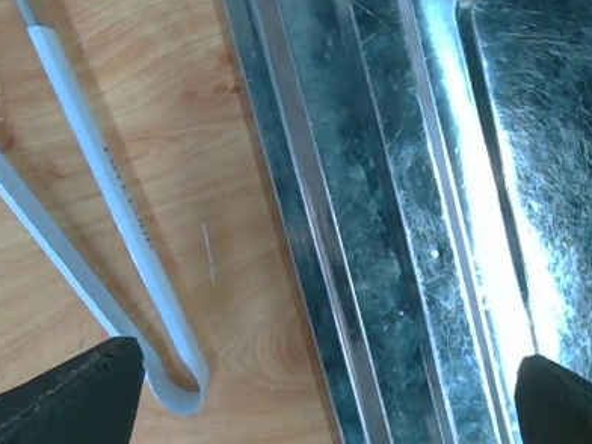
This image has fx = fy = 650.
- In this picture, how far from the camera is the spot at pixel (100,319)?
- 24.3 centimeters
- Let me check the distance from the spot at pixel (178,15) to the spot at pixel (441,212).
- 12.4 centimeters
- Find the distance between the spot at pixel (441,212) and the camera.
- 25.5 centimeters
- need distance the spot at pixel (553,219) to the spot at pixel (357,322)
- 8.9 centimeters
- depth of the spot at pixel (357,322)
- 25.6 centimeters
- What's the z-distance of the spot at pixel (553,219) from the camera?
- 25.6 centimeters
